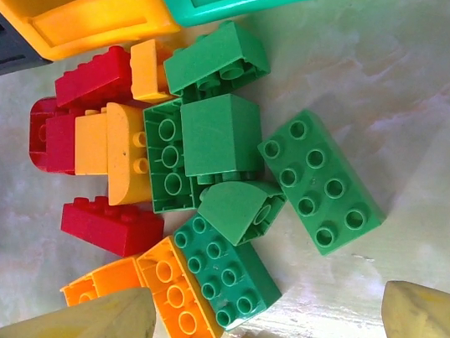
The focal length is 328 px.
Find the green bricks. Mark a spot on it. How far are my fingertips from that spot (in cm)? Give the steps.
Where the fingertips would meet: pixel (268, 300), depth ≈ 9.3 cm
Green bricks: pixel (321, 180), depth ≈ 15.2 cm
Ahead = object depth - fingertip depth = 15.2 - 9.3 = 5.9 cm
Right of the fingertips ≈ 2.6 cm
Down from the fingertips ≈ -3.3 cm
Distance = √(ahead² + right² + down²) = √(5.9² + 2.6² + (-3.3)²) = 7.2 cm
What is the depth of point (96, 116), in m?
0.205
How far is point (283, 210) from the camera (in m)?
0.182
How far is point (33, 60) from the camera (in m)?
0.236
